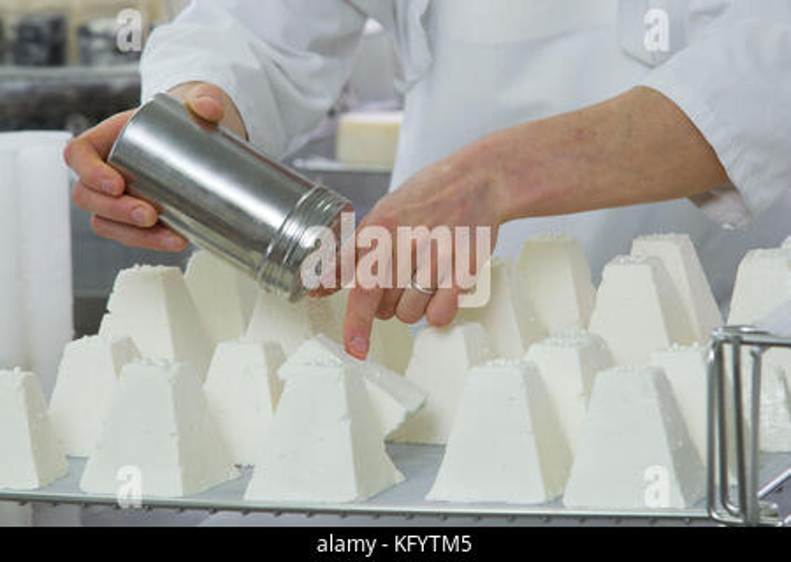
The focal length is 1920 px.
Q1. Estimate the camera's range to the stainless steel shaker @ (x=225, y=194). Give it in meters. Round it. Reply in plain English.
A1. Maybe 1.3 m.

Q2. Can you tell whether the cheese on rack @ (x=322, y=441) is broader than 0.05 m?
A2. yes

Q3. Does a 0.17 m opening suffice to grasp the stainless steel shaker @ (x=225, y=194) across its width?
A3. yes

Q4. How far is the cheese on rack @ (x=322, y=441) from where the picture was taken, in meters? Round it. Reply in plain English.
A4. That's 1.3 m.

